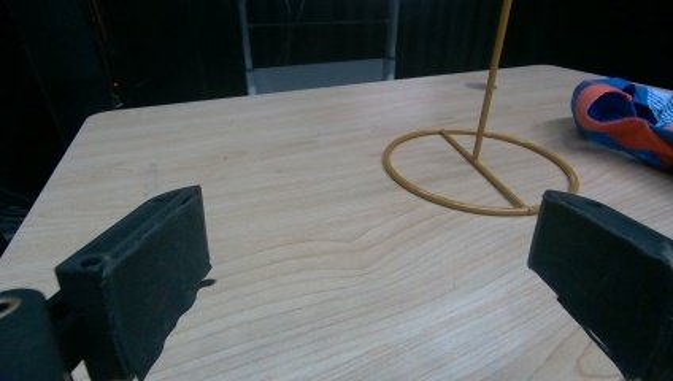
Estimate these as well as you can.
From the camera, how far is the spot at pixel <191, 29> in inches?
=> 55.4 inches
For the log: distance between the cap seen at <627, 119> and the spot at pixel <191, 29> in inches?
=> 59.8 inches
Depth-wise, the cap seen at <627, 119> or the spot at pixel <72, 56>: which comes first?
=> the cap seen at <627, 119>
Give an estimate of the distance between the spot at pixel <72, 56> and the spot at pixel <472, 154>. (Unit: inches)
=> 51.6 inches
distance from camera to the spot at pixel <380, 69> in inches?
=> 73.8 inches
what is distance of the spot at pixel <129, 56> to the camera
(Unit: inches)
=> 66.0 inches
